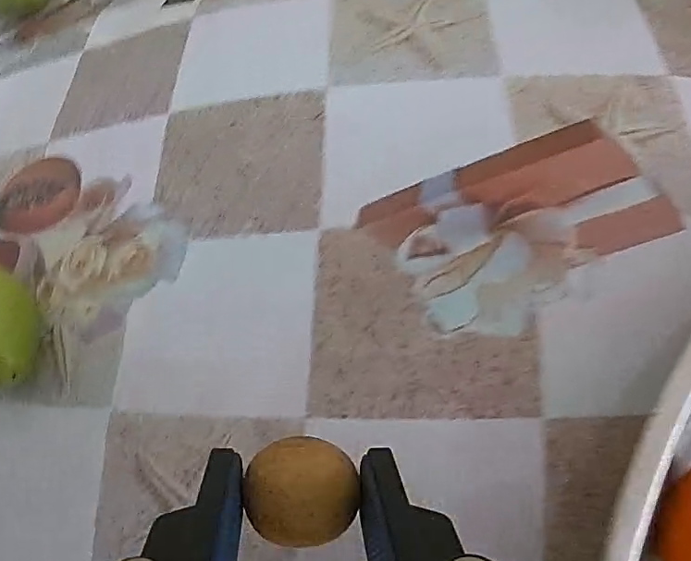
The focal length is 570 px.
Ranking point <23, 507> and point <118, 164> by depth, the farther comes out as point <118, 164>.
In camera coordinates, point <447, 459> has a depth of six inches.
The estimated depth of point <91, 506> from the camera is six inches.
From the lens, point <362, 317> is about seven inches away.
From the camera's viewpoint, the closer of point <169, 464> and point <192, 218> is point <169, 464>.
